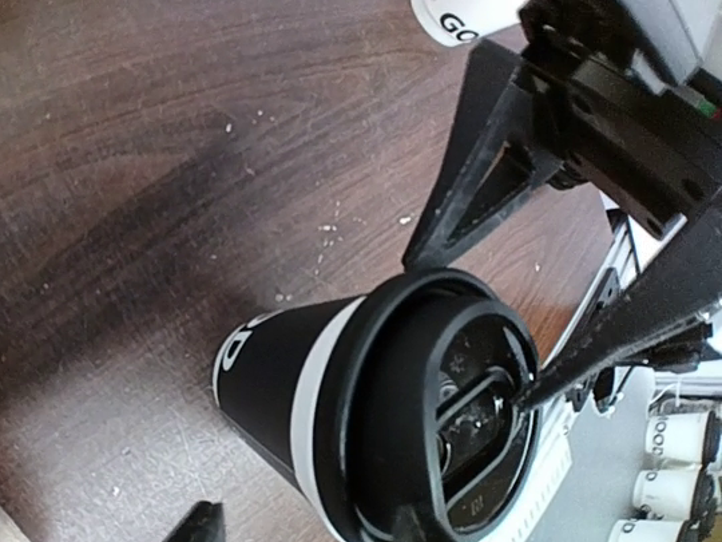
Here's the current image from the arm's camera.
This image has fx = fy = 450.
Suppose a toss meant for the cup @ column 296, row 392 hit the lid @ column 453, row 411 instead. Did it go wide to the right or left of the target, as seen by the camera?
right

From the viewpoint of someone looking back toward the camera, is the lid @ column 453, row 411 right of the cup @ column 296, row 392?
no

